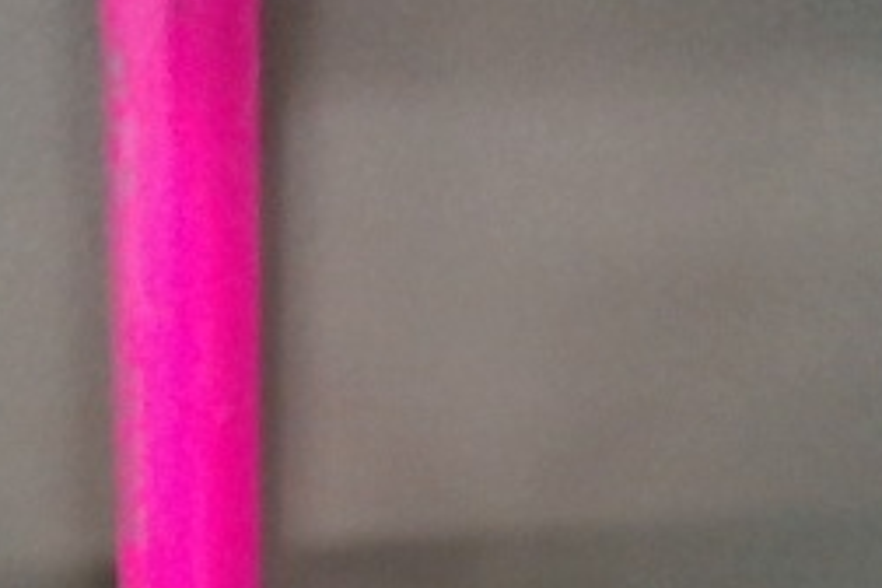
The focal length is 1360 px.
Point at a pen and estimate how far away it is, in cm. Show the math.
Location: (187, 218)
Edges: (106, 71), (260, 71)
Size in the image = 260 - 106 = 154 px
True size ≈ 1.5 cm
Depth = focal length · true size / size in the image = 1360 · 1.5 / 154 = 13.2 cm
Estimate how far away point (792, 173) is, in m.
0.143
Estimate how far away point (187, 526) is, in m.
0.144
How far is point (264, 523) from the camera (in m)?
0.159
